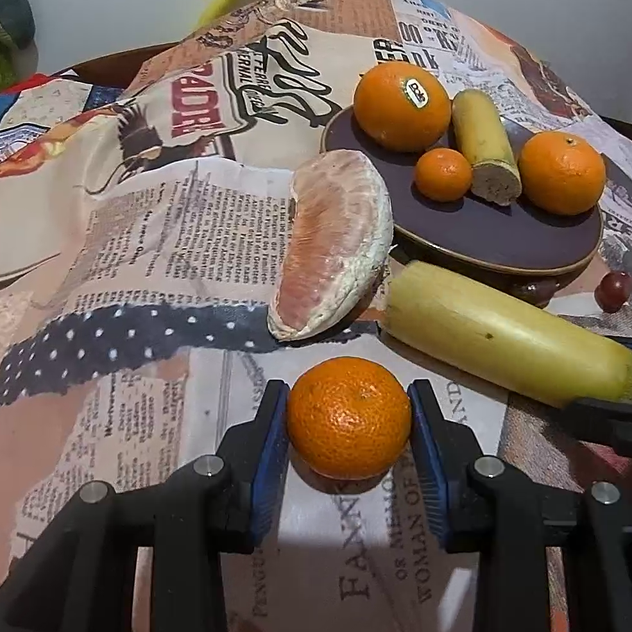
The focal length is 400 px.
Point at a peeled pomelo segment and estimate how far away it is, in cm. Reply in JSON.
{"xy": [341, 238], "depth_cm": 16.2}
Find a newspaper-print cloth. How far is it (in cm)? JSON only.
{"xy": [99, 337], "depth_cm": 13.8}
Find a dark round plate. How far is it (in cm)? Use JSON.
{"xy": [519, 238], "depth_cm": 21.6}
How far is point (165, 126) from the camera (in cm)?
24.5
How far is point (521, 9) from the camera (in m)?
1.225
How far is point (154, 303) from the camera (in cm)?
15.0
